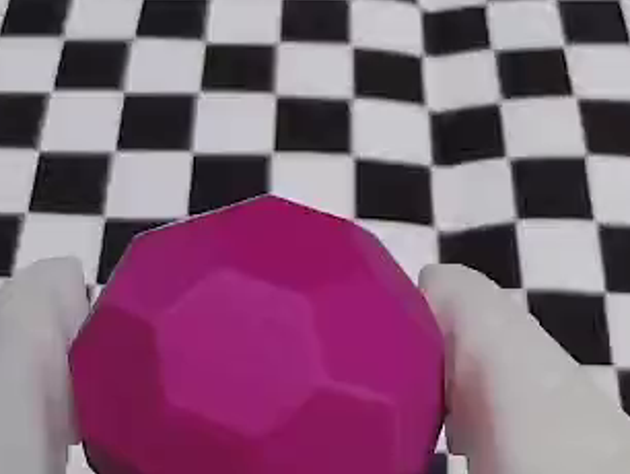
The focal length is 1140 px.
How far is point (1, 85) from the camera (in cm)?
29.9
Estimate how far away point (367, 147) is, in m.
0.29
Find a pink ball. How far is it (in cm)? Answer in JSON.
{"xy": [256, 353], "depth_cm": 9.8}
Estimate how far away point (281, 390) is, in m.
0.10
